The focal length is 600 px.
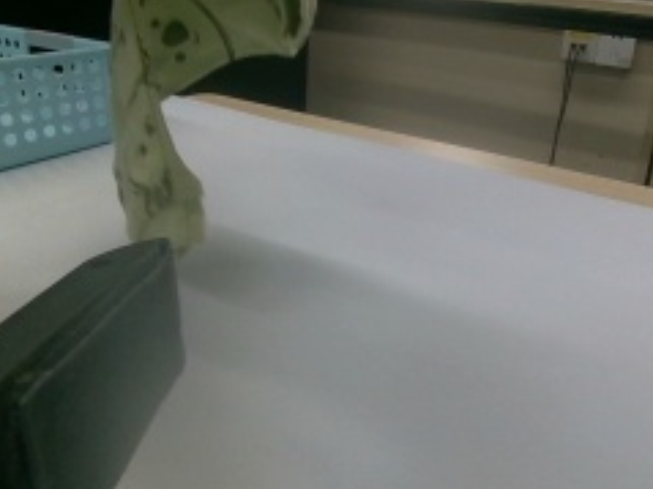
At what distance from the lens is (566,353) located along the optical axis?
264mm

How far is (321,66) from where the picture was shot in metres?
1.823

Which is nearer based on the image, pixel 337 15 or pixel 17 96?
pixel 17 96

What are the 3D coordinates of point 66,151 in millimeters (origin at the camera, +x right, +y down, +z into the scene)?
(-210, -77, 520)

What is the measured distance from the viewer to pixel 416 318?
29.2cm

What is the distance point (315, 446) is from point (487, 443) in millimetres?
64

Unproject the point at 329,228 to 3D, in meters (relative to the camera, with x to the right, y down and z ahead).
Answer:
(0.003, -0.011, 0.388)

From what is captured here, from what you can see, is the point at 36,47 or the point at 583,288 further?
the point at 36,47

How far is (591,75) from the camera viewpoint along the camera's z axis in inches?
53.51

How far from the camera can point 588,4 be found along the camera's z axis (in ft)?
3.314

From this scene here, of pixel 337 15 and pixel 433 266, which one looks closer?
pixel 433 266

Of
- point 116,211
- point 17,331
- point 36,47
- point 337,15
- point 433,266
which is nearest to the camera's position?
point 17,331

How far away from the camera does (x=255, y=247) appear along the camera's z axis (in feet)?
1.198

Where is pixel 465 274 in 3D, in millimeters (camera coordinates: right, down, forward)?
(79, 17, 328)

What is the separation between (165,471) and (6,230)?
23.8 centimetres

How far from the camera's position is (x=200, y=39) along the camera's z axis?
0.277 meters

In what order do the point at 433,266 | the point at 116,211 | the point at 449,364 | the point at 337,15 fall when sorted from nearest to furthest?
the point at 449,364, the point at 433,266, the point at 116,211, the point at 337,15

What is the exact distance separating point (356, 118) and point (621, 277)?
1554 millimetres

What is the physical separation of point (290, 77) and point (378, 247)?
119.3cm

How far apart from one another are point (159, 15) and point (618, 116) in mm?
1367

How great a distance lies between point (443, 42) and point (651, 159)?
0.621 meters

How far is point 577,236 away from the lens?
36.7 cm

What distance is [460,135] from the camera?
162.5 cm
